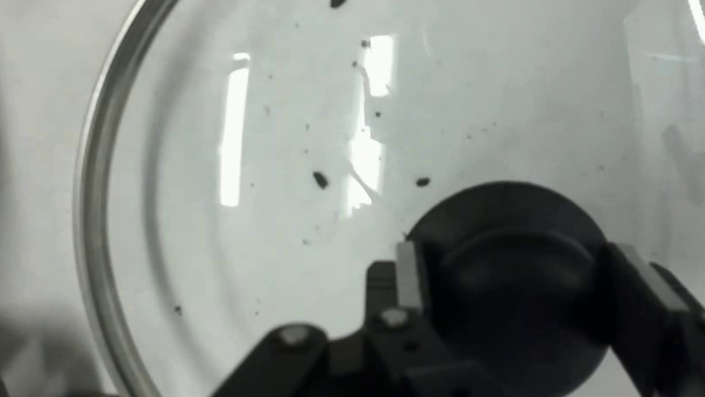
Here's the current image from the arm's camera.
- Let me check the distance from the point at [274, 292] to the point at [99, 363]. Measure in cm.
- 7.6 cm
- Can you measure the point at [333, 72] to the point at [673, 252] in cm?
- 13.3 cm
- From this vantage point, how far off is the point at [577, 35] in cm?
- 20.5 cm
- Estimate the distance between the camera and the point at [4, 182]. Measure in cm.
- 23.9 cm
